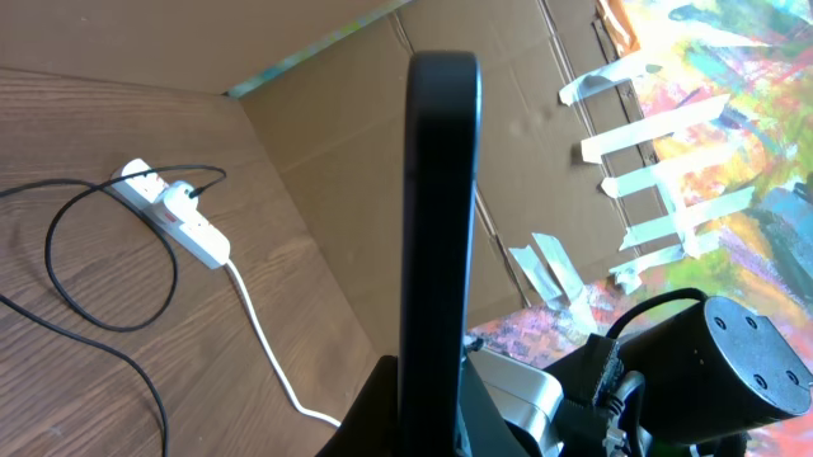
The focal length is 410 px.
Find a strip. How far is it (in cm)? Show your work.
Location: (701, 112)
Edge pixels: (581, 155), (724, 105)
Size in the image = √((724 − 581)² + (155 − 105)²) = 151 px
True size ≈ 33.2 cm
Depth = focal length × true size / size in the image = 410 × 33.2 / 151 = 90.1 cm
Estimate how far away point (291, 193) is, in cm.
108.3
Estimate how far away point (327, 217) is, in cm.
109.0
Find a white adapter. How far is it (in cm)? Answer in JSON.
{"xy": [161, 202], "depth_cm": 58.7}
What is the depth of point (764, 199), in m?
0.977
